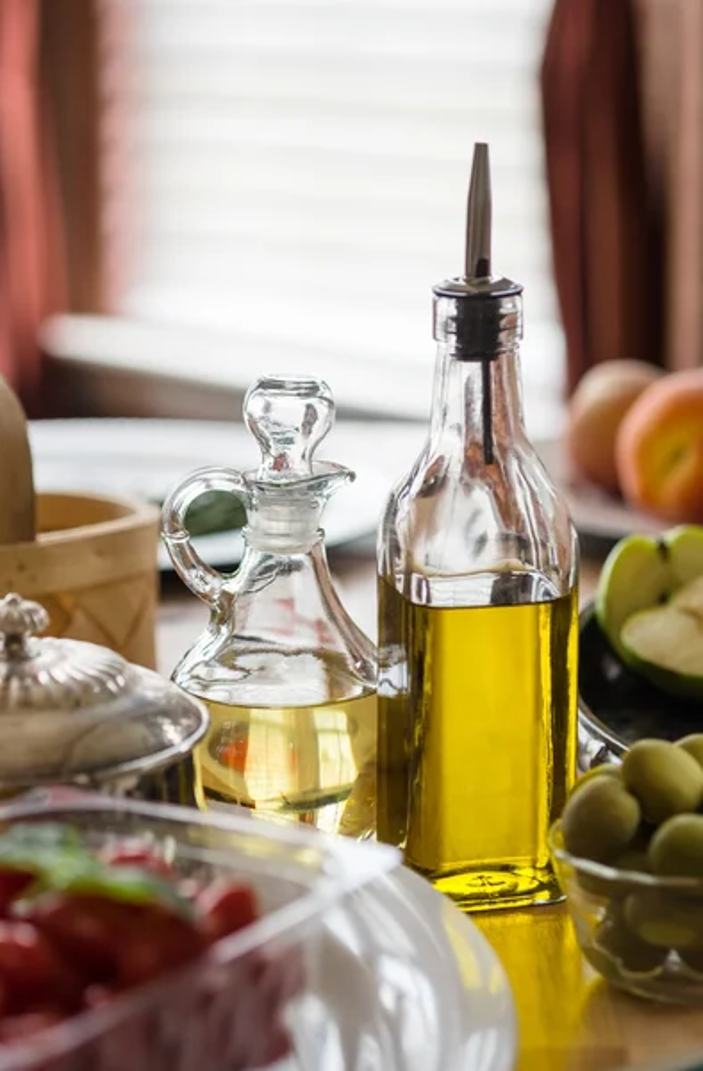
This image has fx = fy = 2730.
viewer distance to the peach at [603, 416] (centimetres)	167.0
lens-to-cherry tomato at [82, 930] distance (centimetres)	72.4
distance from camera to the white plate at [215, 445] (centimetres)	176.1
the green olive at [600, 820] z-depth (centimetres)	83.8
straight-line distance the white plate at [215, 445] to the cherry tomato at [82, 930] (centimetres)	105.0
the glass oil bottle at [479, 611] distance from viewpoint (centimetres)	89.6
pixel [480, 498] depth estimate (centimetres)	90.9
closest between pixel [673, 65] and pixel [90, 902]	pixel [90, 902]
